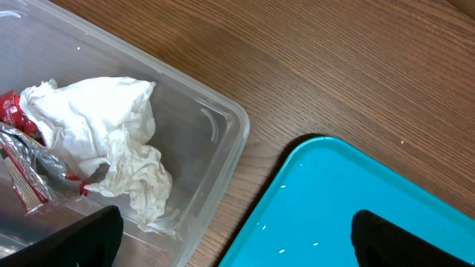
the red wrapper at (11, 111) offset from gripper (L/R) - 21.9 cm left
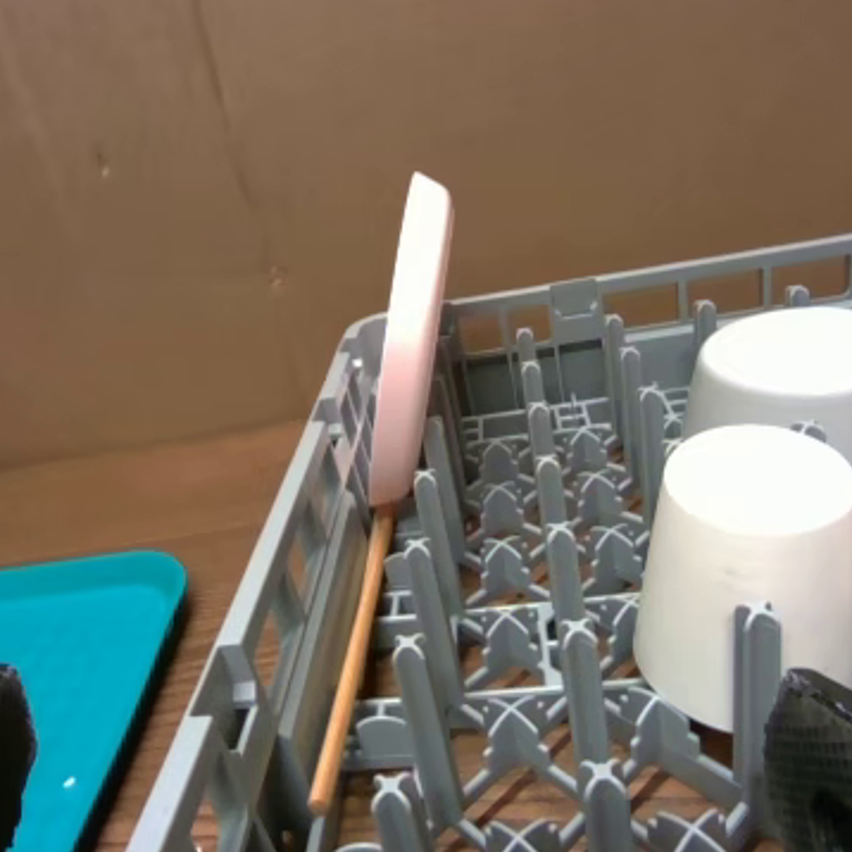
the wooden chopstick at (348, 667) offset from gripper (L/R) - 2.0 cm left
